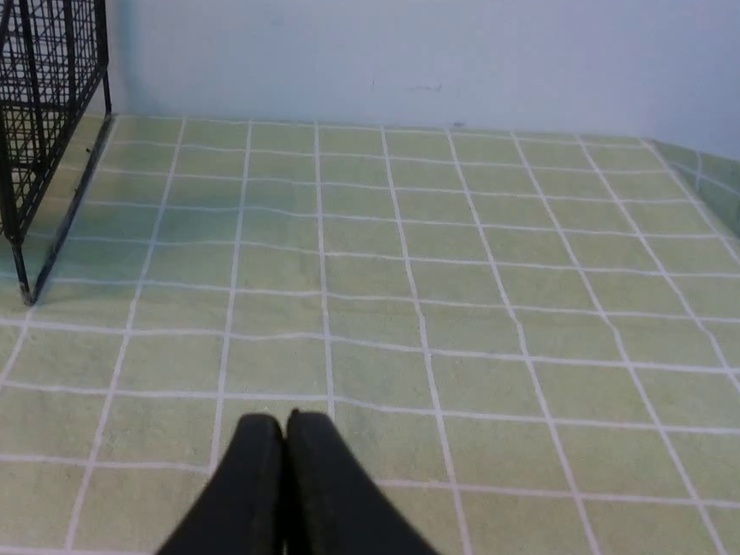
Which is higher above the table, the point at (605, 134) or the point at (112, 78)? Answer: The point at (112, 78)
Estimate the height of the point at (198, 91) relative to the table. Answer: 17 millimetres
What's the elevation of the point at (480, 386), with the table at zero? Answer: 0 millimetres
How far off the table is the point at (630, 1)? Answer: 103 millimetres
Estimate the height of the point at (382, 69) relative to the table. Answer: 42 millimetres
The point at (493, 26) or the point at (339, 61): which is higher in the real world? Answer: The point at (493, 26)
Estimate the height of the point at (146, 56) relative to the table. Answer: 42 millimetres
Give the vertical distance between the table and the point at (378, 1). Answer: 92 millimetres
